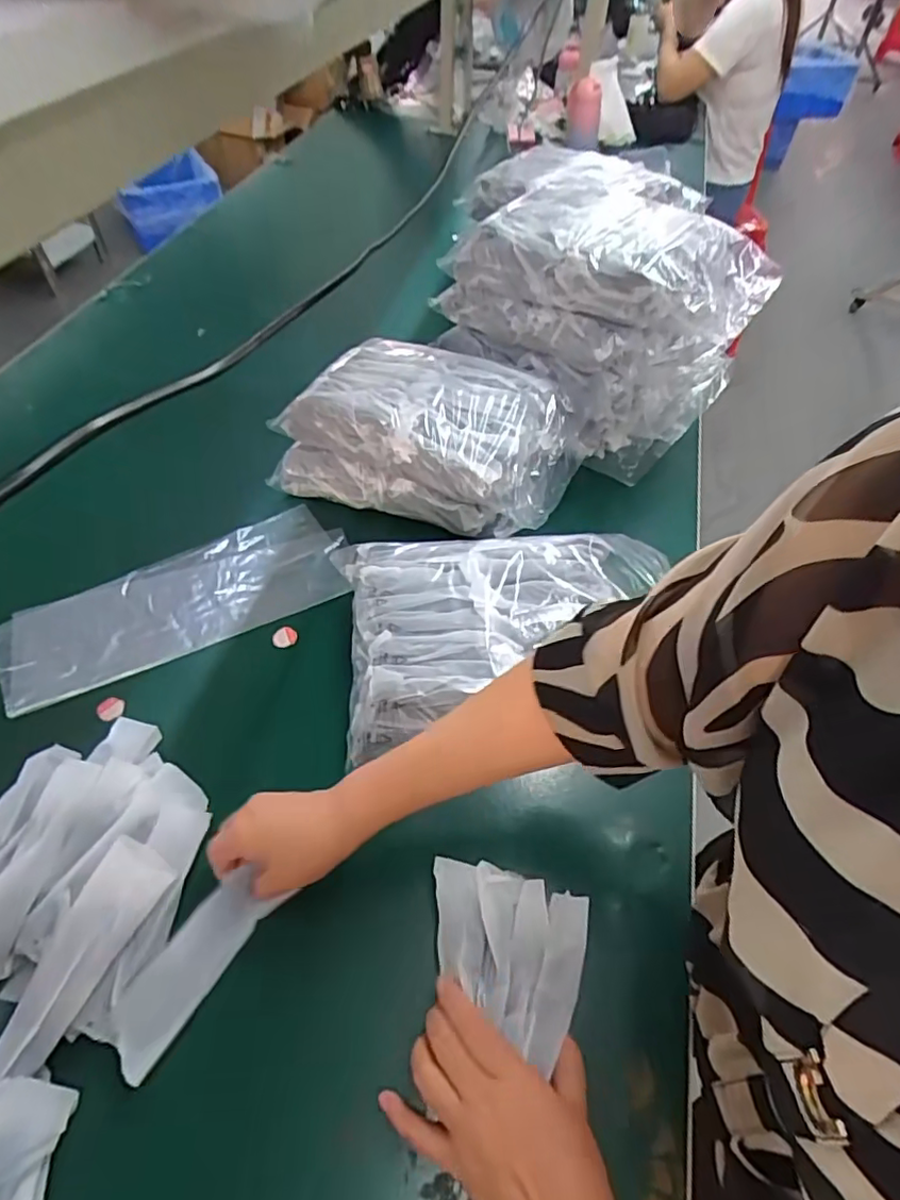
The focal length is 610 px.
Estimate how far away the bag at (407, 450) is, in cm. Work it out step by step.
Edge pixels: (287, 405), (573, 474)
Physical size ≈ 34.9 cm
Apparent size = √((573 - 287)² + (474 - 405)²) = 294 px
Depth = focal length · physical size / apparent size = 610 · 34.9 / 294 = 72.4 cm
